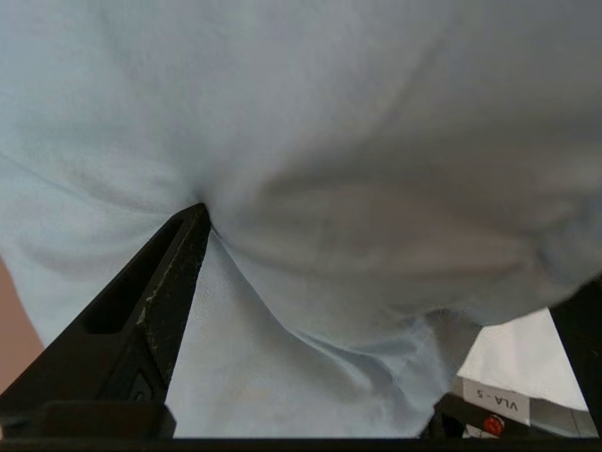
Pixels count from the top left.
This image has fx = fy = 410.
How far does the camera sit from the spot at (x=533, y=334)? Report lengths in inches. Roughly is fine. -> 8
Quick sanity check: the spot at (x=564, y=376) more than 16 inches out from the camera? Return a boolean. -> False
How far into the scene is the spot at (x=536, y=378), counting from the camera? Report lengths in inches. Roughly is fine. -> 8
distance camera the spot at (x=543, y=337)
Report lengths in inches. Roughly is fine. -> 8
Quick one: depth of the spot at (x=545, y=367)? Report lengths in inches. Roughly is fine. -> 8
